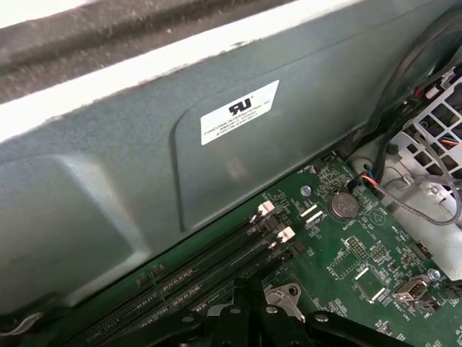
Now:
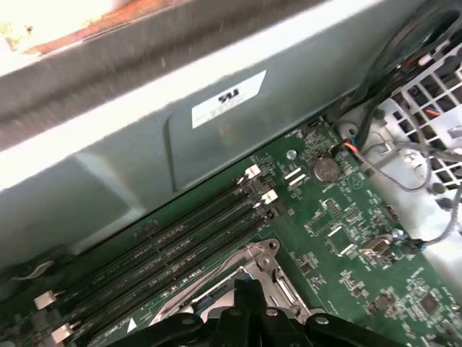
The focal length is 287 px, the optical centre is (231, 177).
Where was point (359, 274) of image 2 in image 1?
[397, 324]
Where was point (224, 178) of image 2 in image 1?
[236, 218]
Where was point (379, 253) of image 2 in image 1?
[417, 297]
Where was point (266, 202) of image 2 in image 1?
[283, 240]
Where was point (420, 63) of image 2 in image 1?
[427, 96]
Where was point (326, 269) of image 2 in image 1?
[357, 318]
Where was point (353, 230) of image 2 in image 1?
[382, 271]
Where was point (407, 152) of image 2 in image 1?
[428, 186]
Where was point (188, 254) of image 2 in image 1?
[197, 303]
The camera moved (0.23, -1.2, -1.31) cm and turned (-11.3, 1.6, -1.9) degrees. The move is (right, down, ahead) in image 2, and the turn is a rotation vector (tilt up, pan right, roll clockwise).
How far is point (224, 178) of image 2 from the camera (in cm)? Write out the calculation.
In image 1: (236, 218)
Lens distortion: small
Corrected for the turn = (236, 218) rotated by (11.3, -1.6, 1.9) degrees = (228, 161)
Parallax in y = 161 - 178 = -17 px
Pixels from centre = 161 - 177 = -16 px
Depth = (focal length · move down - pixels from centre · move ahead) / parallax = (287 · (-1.2) - (-16) · (-1.31)) / (-17) = (-344.4 - 20.96) / (-17) = -365.36 / (-17) = 21.5 cm
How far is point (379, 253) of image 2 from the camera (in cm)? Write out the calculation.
In image 1: (417, 297)
Lens distortion: small
Corrected for the turn = (417, 297) rotated by (11.3, -1.6, 1.9) degrees = (392, 239)
Parallax in y = 239 - 253 = -14 px
Pixels from centre = 239 - 177 = 62 px
Depth = (focal length · move down - pixels from centre · move ahead) / parallax = (287 · (-1.2) - 62 · (-1.31)) / (-14) = (-344.4 - (-81.22)) / (-14) = -263.18 / (-14) = 18.8 cm
